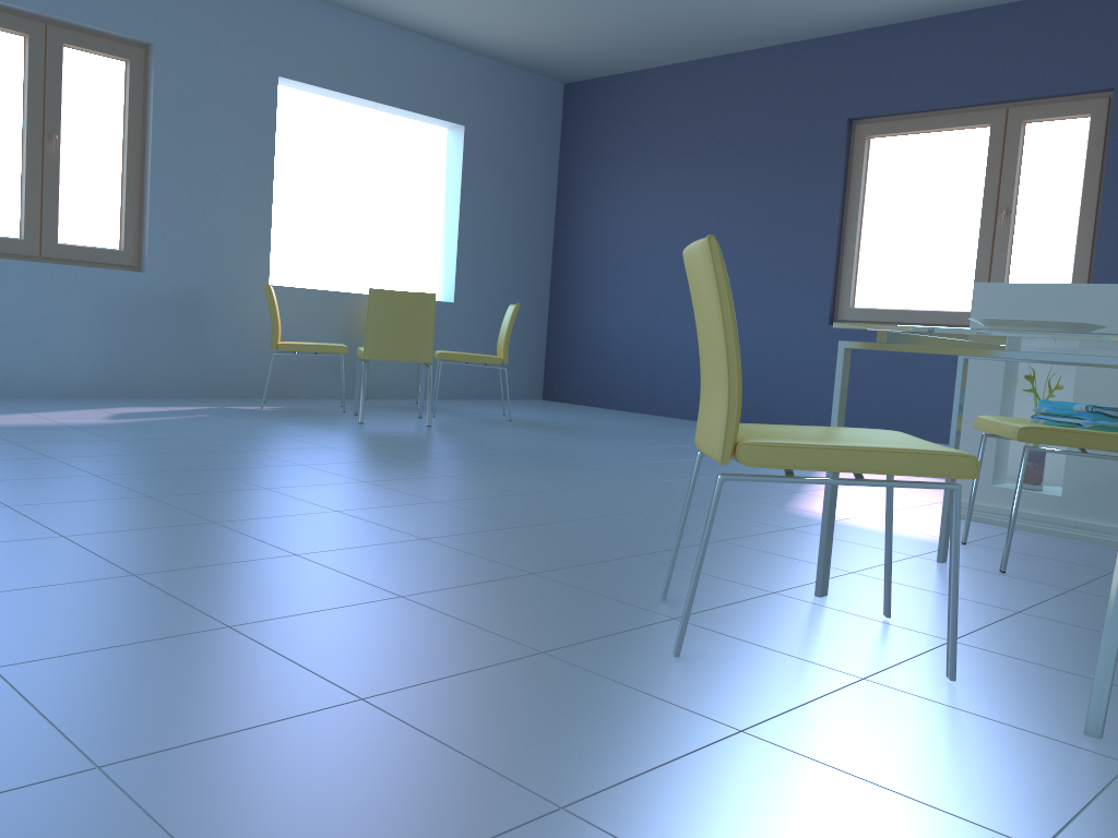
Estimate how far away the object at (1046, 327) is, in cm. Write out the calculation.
Edges: (971, 322), (1103, 328)
Real size: about 25.4 cm
Apparent size = sqrt((1103 - 971)^2 + (328 - 322)^2) = 132 px
Focal length: about 970 px
Depth = focal length * real size / apparent size = 970 * 25.4 / 132 = 186.7 cm
